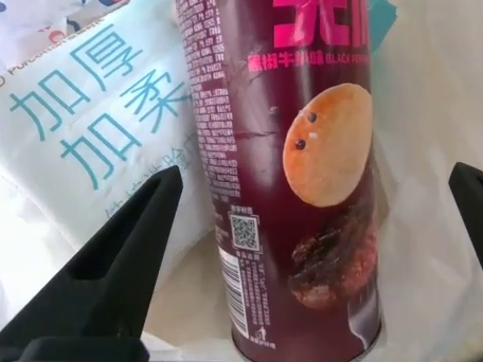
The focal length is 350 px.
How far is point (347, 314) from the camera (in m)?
0.122
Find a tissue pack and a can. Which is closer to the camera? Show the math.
Tissue pack: at (72, 116), depth ≈ 13.5 cm
Can: at (294, 181), depth ≈ 10.5 cm
Compare the depths: 10.5 < 13.5
Closer to the camera: can
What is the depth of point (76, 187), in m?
0.130
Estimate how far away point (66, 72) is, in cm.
14.1
